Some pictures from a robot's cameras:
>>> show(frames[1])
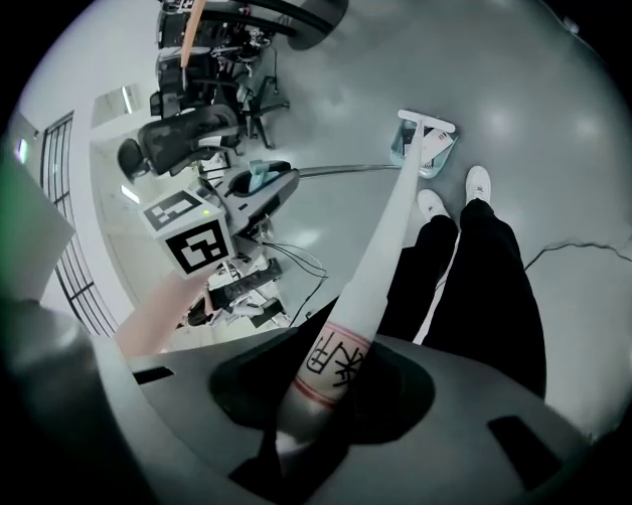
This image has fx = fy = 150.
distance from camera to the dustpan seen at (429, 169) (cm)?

52.6 cm.

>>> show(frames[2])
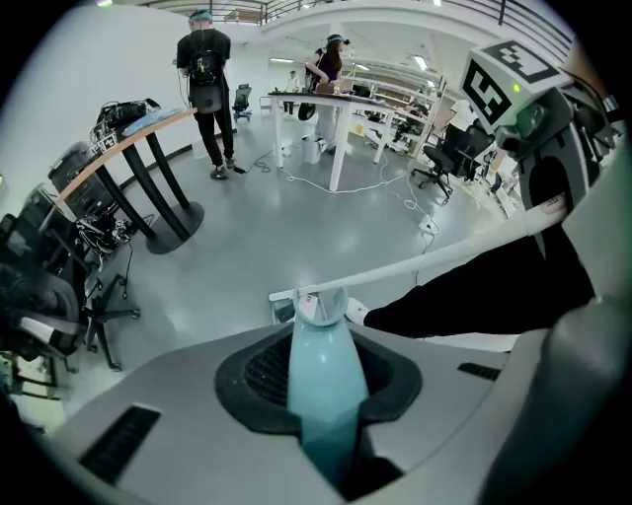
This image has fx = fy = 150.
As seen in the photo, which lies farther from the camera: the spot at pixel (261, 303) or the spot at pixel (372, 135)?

The spot at pixel (372, 135).

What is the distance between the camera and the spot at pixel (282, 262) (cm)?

88.2 cm.

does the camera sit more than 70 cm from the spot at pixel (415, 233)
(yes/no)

Yes.

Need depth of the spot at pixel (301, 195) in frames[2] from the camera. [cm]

128.4 cm.

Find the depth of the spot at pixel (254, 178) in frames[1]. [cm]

18.2 cm.

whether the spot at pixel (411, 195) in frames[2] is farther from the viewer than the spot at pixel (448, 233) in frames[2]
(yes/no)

Yes.

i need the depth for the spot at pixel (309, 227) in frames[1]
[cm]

137.2 cm.

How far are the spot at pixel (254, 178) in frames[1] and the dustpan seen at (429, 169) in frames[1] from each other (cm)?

72.7 cm.

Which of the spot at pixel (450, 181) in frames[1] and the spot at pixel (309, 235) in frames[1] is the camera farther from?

The spot at pixel (309, 235) in frames[1].

